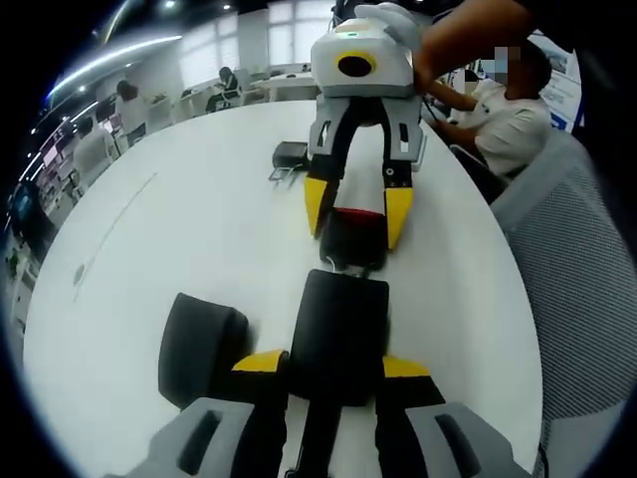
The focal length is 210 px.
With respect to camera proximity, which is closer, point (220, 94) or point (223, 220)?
point (223, 220)

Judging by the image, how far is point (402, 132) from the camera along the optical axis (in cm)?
14.3

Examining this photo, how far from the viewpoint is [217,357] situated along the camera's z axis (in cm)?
9.9

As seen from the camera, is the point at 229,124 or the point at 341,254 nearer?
the point at 341,254

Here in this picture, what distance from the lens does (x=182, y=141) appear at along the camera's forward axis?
1.249ft

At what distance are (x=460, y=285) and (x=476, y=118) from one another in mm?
901

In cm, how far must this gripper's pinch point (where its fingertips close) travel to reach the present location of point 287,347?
3.3

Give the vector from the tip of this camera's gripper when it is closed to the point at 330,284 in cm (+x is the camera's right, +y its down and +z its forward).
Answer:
(-0.2, -4.2, 1.0)

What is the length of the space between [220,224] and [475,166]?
2.880ft

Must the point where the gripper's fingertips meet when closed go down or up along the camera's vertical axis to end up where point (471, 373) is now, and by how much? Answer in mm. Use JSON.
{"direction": "down", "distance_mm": 29}

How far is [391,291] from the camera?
0.155 meters

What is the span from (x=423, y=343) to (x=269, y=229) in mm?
162

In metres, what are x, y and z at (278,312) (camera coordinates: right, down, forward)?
(-0.035, 0.039, 0.144)

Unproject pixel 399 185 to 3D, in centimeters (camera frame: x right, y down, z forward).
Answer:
(5.5, -5.4, 14.9)

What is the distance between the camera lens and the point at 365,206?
213 millimetres

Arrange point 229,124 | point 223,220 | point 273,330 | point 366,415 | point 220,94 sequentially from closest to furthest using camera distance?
point 366,415 < point 273,330 < point 223,220 < point 229,124 < point 220,94

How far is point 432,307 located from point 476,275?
65 millimetres

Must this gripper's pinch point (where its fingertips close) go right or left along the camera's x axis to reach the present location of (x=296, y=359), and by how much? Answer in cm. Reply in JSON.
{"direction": "left", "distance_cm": 1.9}

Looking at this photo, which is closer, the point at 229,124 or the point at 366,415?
the point at 366,415

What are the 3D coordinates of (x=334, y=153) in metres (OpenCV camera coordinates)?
(0.006, -0.089, 0.168)

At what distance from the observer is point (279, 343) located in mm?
130

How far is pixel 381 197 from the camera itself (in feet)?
0.731

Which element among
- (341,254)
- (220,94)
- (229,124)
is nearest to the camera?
(341,254)

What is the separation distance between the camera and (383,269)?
0.549ft

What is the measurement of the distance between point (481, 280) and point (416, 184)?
14.6 cm

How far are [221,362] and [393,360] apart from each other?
0.096 m

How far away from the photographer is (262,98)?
2.136 m
